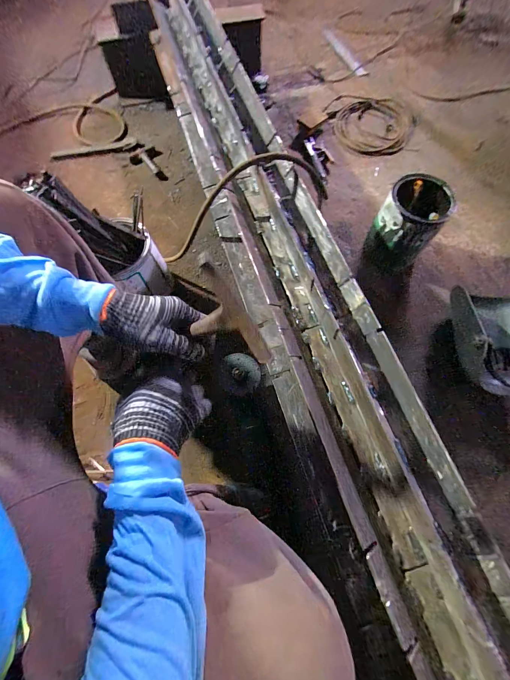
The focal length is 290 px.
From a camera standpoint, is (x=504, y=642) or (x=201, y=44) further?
(x=201, y=44)

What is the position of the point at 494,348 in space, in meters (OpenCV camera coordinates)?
(0.615, 0.021, 0.736)

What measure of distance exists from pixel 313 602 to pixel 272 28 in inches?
74.44

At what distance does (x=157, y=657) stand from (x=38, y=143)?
5.038ft

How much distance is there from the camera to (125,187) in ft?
3.37

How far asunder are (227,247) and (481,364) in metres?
0.71

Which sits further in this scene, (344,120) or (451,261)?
(344,120)

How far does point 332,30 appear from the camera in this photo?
138.0cm

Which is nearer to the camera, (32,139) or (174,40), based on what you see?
(174,40)

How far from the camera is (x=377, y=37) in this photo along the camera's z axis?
4.433 feet

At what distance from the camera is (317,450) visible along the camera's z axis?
49.7 centimetres

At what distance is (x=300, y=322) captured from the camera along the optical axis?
1.721 feet

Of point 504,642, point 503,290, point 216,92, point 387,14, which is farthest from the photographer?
point 387,14

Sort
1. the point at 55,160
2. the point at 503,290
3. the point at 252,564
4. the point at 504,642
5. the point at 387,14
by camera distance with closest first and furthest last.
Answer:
the point at 252,564, the point at 504,642, the point at 503,290, the point at 55,160, the point at 387,14

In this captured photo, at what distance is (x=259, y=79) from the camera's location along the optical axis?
3.737 ft

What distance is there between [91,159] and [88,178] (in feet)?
0.24

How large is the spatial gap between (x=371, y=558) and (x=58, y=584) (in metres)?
0.35

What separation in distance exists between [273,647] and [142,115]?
1512 millimetres

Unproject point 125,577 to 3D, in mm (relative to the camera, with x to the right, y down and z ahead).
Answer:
(-105, 192, 232)

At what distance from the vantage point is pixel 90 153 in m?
1.07

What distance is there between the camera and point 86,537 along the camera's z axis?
302mm

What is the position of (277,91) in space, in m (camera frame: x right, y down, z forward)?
(0.094, -1.028, 1.188)

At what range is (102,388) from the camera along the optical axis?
2.432 ft
